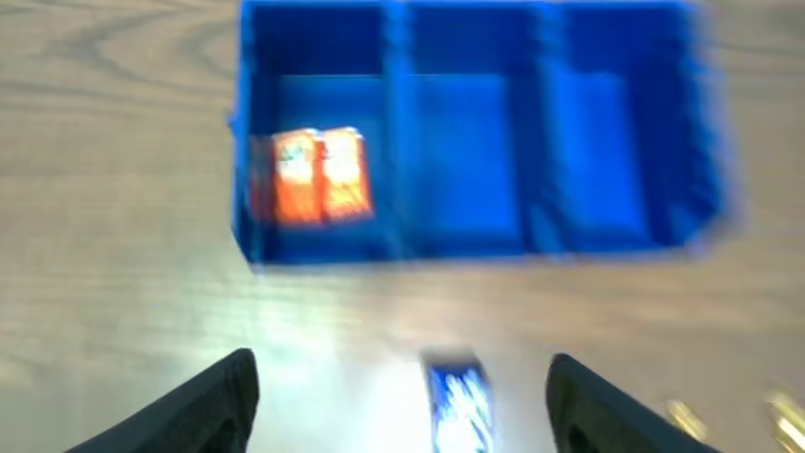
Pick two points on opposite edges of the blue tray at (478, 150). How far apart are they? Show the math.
Physical span: about 29.8 cm
Edges: (233, 133), (720, 133)
Span in pixels = 720 - 233 = 487 px
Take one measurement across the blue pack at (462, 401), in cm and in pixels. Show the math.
Physical span: about 4.2 cm
Edges: (430, 405), (492, 398)
Span in pixels = sqrt((492 - 430)^2 + (405 - 398)^2) = 62 px
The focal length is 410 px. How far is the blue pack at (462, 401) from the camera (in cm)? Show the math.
Depth = focal length * physical span / span in pixels = 410 * 4.2 / 62 = 27.8 cm
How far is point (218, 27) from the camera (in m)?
0.339
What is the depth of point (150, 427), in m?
0.068
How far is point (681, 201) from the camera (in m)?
0.272
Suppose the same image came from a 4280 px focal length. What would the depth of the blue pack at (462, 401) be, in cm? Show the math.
Depth = focal length * physical span / span in pixels = 4280 * 4.2 / 62 = 289.9 cm
